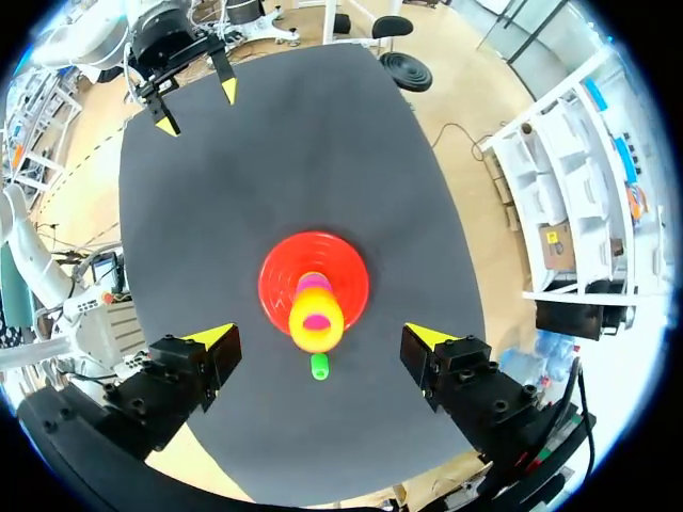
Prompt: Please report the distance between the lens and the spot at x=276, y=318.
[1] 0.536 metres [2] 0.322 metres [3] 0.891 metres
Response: 2

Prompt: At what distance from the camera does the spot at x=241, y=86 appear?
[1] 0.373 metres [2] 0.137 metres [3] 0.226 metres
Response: 1

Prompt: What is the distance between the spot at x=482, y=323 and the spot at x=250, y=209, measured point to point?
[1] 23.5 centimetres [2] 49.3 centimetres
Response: 2

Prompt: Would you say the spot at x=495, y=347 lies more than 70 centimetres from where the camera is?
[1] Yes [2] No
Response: 1

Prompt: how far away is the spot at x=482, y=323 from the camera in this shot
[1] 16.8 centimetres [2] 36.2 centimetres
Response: 2

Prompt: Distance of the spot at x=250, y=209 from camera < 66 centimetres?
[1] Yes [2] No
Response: 1

